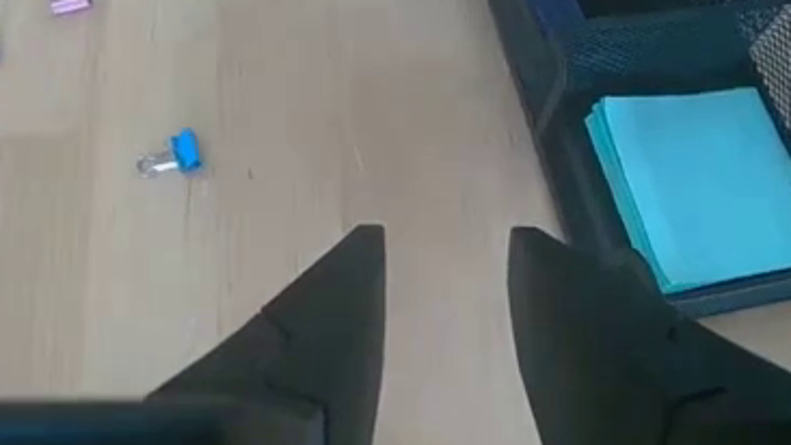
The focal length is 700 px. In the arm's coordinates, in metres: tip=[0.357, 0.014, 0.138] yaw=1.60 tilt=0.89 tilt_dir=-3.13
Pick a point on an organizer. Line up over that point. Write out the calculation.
Organizer: pixel (714, 78)
Spot straight below the gripper: (409, 423)
Gap right in the image ≈ 0.129 m
Gap up in the image ≈ 0.136 m
Image right, in the arm's axes = (cos(yaw), sin(yaw)) = (cos(1.60), sin(1.60)) = (-0.029, 1.000)
Image up, in the arm's axes = (-sin(yaw), cos(yaw)) = (-1.000, -0.029)
Move = gap right · image right + gap up · image up = 0.129 · (-0.029, 1.000) + 0.136 · (-1.000, -0.029) = (-0.140, 0.125) m
Goal = tip + move = (0.357, 0.014) + (-0.140, 0.125) = (0.217, 0.139) m
Length of the move = √((-0.140)² + 0.125²) = 0.188 m
Already lined up (within 0.02 m)? 0.188 ≥ 0.02, so no
